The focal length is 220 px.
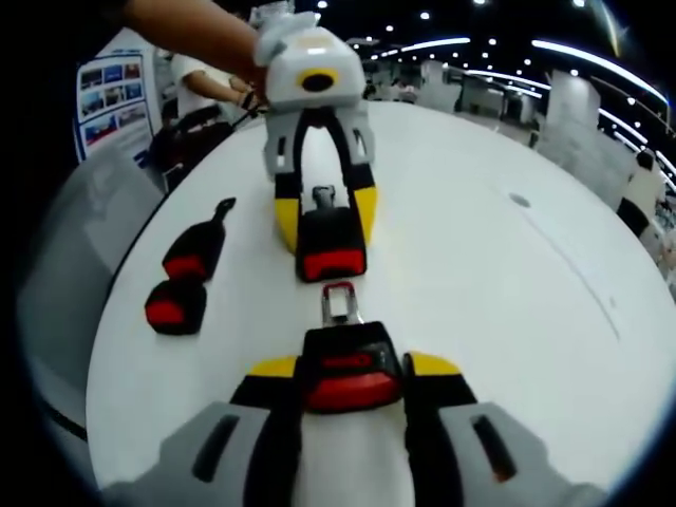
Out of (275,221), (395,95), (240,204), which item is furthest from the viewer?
(395,95)

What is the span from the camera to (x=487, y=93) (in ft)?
11.890

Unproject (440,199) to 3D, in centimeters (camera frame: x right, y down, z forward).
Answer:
(12.1, -7.5, 26.0)

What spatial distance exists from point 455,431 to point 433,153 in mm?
466

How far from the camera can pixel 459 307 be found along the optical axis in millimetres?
147

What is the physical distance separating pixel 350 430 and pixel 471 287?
0.138 m

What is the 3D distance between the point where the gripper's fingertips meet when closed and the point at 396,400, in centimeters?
4.1

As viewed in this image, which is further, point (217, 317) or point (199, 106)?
point (199, 106)

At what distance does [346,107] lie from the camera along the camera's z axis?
15.8 centimetres

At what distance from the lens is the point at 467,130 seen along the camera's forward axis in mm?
649

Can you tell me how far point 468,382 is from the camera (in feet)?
0.350

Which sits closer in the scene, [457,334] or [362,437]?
[362,437]

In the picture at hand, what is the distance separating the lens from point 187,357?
122 mm

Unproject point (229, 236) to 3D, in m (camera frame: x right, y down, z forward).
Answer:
(-0.129, -0.024, 0.222)

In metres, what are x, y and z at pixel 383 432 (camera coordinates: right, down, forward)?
(0.020, 0.095, 0.092)

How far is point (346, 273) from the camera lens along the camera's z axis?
167 mm

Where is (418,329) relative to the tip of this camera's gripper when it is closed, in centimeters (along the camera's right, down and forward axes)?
(4.5, -1.4, 1.3)

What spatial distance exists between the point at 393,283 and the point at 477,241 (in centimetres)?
11.0

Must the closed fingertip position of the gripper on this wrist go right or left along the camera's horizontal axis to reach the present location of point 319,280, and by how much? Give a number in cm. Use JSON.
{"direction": "left", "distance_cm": 2.5}

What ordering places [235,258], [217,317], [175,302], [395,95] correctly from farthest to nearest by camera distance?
1. [395,95]
2. [235,258]
3. [217,317]
4. [175,302]

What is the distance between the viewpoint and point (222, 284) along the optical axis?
173 mm

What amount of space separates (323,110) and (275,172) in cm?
7.0

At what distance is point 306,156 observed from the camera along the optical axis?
0.393 m

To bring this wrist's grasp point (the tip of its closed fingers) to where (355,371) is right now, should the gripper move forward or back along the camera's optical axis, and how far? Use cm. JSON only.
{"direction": "back", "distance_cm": 3.3}

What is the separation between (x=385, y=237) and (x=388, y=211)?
46 millimetres

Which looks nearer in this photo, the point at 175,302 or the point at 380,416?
the point at 380,416

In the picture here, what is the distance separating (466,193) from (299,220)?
0.770 feet
